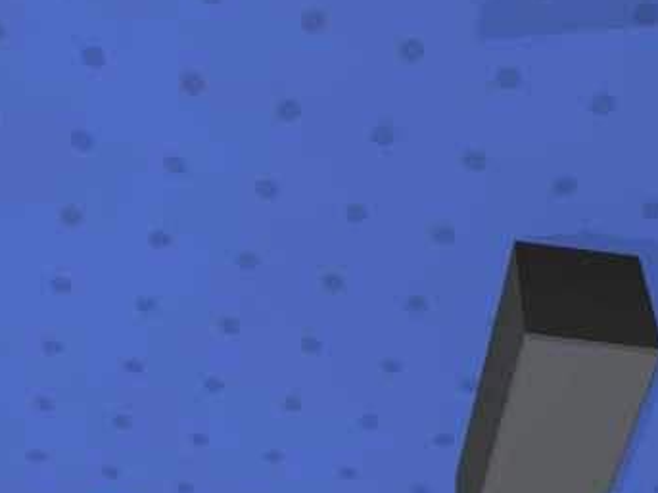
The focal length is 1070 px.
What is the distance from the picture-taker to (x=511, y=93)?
18.8 centimetres

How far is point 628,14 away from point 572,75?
0.014m

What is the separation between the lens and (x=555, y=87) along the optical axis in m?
0.186

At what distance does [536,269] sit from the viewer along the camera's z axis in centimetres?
19.8

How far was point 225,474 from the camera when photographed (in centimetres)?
25.0

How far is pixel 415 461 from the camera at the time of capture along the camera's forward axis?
243 millimetres

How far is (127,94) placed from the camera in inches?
7.62

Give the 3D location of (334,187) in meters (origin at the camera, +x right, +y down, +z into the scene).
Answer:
(0.001, -0.011, 0.202)

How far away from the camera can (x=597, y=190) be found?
0.649 feet

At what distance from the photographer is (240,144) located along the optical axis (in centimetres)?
19.8

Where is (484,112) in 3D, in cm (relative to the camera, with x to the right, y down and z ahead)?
(2.8, -2.4, 19.0)
